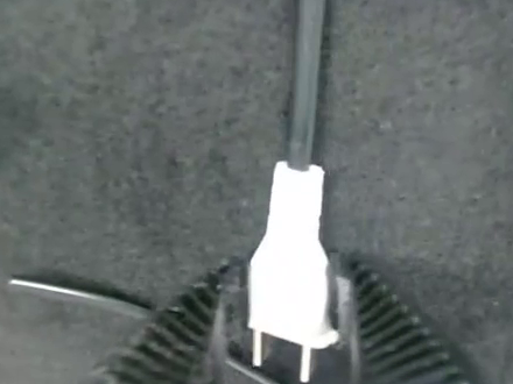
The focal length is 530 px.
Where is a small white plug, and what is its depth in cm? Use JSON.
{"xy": [288, 275], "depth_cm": 12.1}
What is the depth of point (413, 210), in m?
0.117
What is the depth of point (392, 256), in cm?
12.4
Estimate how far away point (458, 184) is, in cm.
11.4
